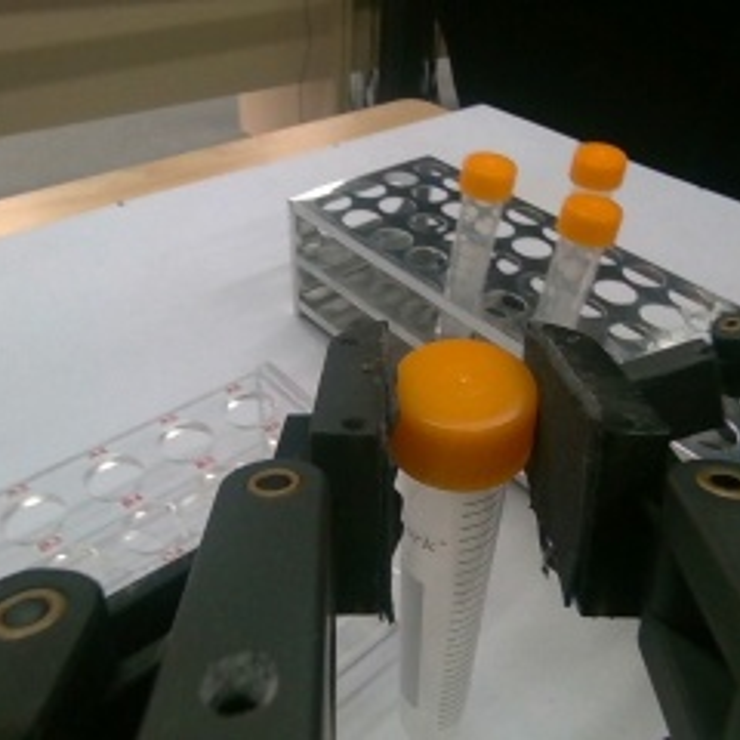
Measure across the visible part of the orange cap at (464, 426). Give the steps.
Actual span ≈ 2.1 cm
Edges: (460, 491), (470, 341)
Span in pixels = √((470 - 460)² + (491 - 341)²) = 150 px
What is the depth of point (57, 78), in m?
1.425
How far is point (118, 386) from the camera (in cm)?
33.6
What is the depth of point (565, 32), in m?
1.271
